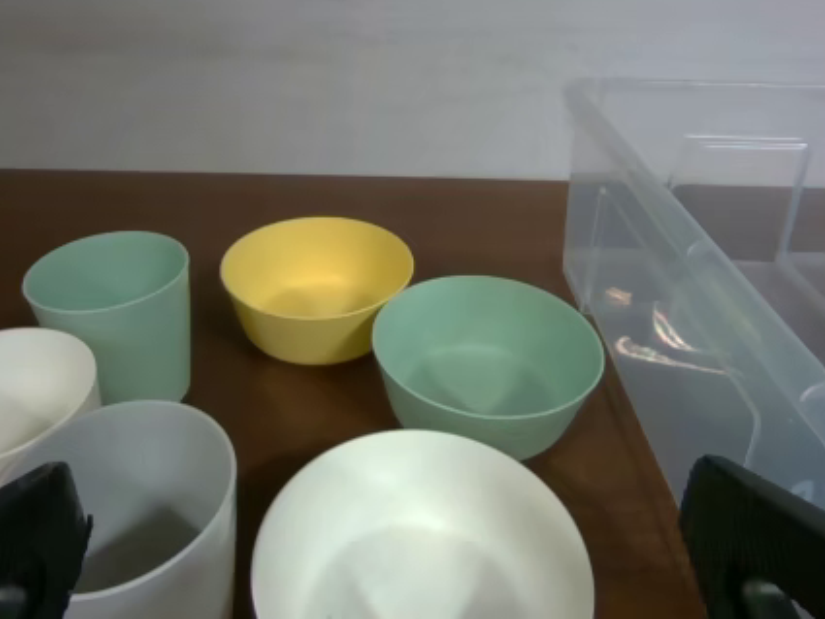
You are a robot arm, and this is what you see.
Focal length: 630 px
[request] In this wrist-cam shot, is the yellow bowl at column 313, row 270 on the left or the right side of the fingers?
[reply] Left.
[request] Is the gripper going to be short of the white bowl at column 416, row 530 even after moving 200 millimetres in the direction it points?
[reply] No.
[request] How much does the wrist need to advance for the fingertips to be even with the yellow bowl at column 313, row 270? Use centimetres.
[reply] ~33.0 centimetres.
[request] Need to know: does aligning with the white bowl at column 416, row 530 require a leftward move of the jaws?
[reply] No.
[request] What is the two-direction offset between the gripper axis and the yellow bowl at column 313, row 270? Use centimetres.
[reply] 5.5 centimetres left / 12.3 centimetres down.
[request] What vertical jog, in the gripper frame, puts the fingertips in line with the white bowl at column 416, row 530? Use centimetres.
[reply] 15.0 centimetres down.
